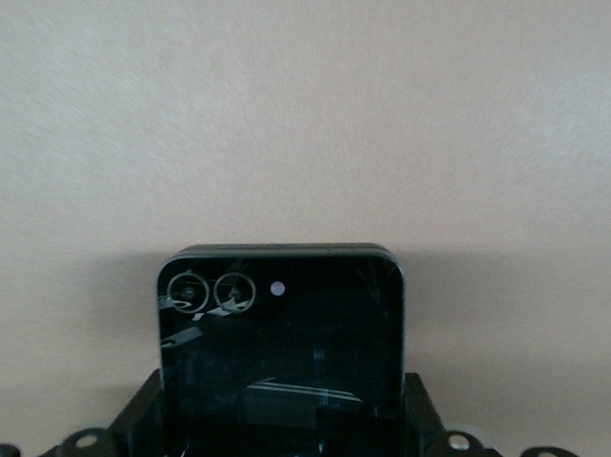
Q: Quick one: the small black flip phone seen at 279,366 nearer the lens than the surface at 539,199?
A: Yes.
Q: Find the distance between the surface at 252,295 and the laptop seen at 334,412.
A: Not in view.
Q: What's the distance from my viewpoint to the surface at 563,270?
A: Roughly 19.4cm.
